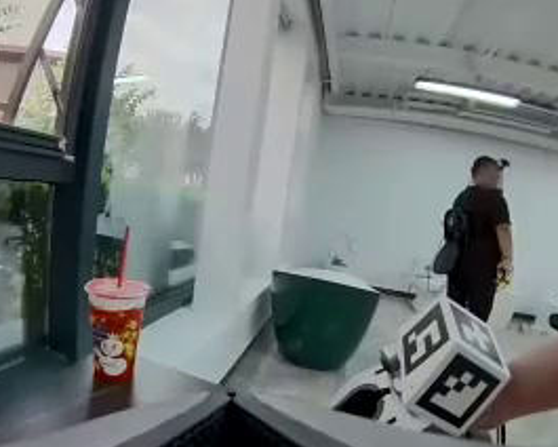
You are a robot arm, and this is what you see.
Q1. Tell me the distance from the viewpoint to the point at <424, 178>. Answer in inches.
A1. 164.8

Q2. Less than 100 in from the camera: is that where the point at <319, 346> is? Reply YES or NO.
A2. YES

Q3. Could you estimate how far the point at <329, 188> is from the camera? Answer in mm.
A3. 4391

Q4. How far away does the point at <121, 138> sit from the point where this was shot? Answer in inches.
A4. 45.3

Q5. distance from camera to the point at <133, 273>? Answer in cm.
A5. 140.1

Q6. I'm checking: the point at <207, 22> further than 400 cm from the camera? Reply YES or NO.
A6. NO

